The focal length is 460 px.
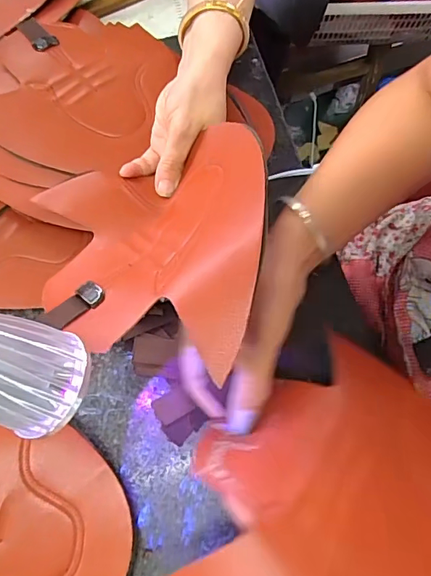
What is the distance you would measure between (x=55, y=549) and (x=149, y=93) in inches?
13.75

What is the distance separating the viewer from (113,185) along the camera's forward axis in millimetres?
338

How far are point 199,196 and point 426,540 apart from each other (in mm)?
231

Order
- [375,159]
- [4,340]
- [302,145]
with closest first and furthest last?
[4,340] < [375,159] < [302,145]

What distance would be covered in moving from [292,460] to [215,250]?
0.126 meters

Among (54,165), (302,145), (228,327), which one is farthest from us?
(302,145)

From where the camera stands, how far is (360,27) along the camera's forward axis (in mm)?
791

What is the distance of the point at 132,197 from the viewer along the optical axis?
0.338 metres

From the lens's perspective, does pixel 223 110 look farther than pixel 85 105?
No

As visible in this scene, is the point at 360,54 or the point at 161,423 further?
the point at 360,54

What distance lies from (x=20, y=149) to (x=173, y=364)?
213 millimetres

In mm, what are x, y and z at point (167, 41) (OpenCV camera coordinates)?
(-53, -274, 464)

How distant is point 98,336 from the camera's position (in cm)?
26.5

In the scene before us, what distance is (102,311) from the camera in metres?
0.276

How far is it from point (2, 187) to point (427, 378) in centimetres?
37.6

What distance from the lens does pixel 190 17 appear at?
0.362 metres

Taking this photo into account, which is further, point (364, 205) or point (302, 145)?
point (302, 145)

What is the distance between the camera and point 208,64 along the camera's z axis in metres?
0.338

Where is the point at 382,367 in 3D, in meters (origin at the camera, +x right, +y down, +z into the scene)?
(0.111, 0.049, 0.328)

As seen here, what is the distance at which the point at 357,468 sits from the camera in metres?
0.282

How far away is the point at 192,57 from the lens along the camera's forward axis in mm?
344

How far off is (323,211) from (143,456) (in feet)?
0.724

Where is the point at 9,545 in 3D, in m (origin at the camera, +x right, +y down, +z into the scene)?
(-0.136, 0.163, 0.326)
